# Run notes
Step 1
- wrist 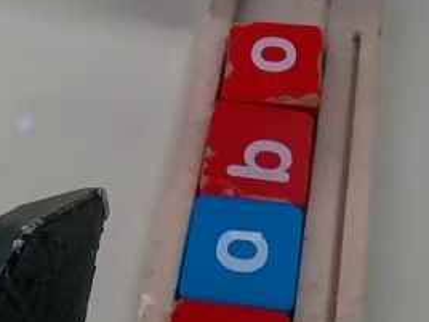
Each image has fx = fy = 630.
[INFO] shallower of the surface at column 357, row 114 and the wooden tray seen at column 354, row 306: the wooden tray seen at column 354, row 306
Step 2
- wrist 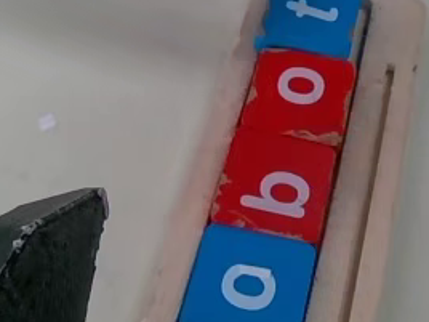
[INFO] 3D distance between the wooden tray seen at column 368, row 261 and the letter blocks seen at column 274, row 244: 2.7 centimeters
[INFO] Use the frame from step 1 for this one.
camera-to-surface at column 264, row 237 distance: 17.2 centimeters
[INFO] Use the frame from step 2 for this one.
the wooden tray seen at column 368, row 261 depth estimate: 17.2 centimeters
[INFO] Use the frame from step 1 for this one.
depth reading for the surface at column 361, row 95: 20.1 centimeters
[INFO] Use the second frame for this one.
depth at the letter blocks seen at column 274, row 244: 16.8 centimeters
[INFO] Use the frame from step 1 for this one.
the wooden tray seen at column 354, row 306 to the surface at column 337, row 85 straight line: 7.2 centimeters
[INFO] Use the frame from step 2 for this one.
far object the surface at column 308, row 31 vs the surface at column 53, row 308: the surface at column 308, row 31
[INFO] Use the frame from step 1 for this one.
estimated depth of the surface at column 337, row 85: 20.2 centimeters
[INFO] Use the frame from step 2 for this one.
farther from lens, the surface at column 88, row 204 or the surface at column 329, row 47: the surface at column 329, row 47
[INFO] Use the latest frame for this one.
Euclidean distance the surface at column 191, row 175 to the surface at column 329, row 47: 6.0 centimeters
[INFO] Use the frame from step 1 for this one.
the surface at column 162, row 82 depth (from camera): 21.1 centimeters
